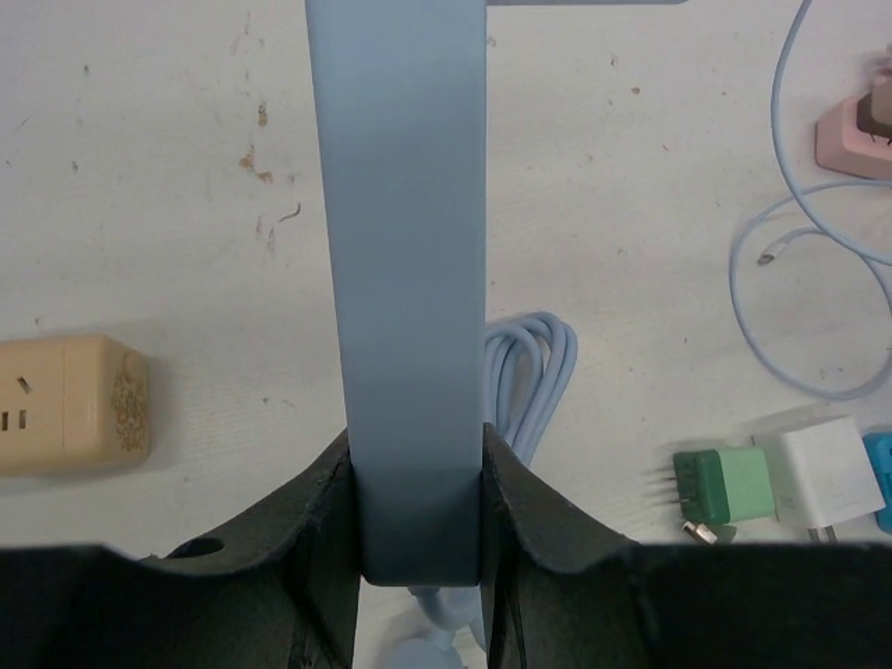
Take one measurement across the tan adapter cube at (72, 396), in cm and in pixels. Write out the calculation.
Actual size ~ 5.5 cm
Edge pixels: (71, 338), (75, 468)
Size in pixels = sqrt((75 - 71)**2 + (468 - 338)**2) = 130 px
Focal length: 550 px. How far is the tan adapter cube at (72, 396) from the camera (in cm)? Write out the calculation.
Depth = focal length * actual size / size in pixels = 550 * 5.5 / 130 = 23.3 cm
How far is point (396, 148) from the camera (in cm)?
8.4
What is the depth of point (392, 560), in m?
0.115
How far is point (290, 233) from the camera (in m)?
0.316
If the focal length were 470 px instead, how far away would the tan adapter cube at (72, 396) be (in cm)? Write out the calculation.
Depth = focal length * actual size / size in pixels = 470 * 5.5 / 130 = 19.9 cm
